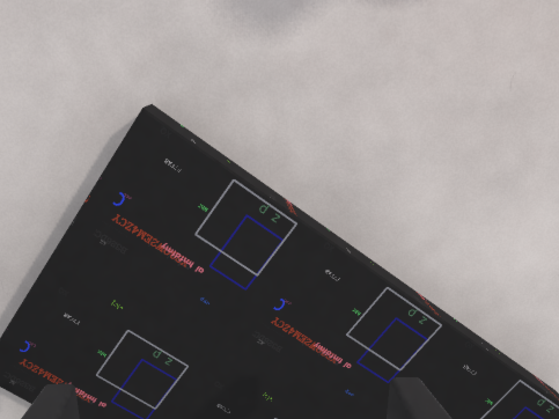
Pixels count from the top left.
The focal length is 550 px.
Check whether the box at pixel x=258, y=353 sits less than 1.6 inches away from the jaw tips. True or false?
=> False
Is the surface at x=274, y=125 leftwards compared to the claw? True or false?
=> False
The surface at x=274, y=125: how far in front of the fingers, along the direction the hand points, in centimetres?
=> Close to 8.6 centimetres.
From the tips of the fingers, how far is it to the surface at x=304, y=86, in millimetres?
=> I'd put it at 119 millimetres.
